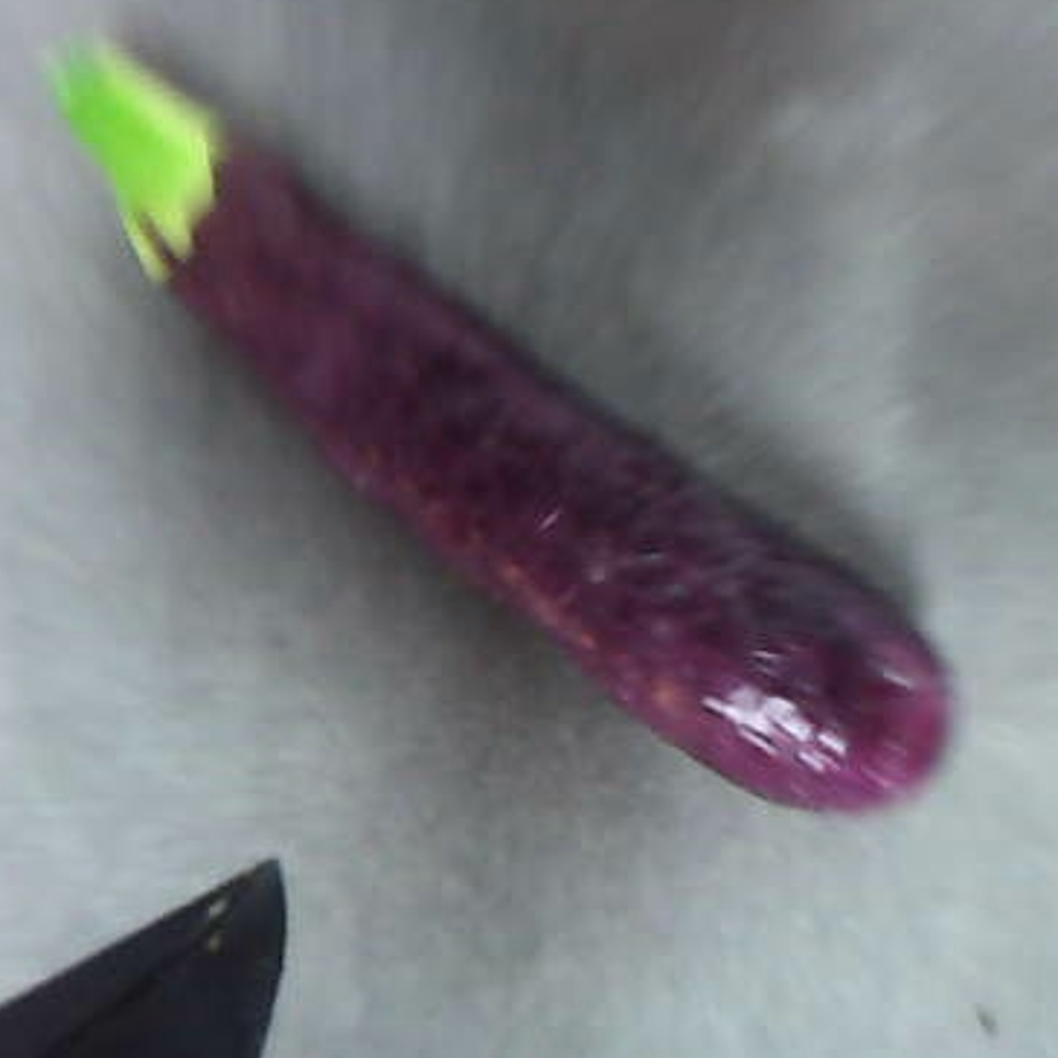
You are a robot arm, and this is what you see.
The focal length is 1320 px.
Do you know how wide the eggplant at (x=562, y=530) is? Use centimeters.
3.5 centimeters
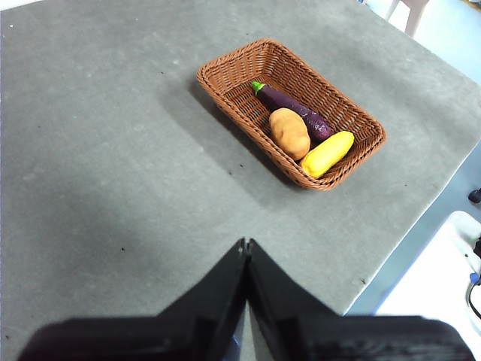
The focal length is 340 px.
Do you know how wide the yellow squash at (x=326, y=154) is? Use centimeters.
3.9 centimeters
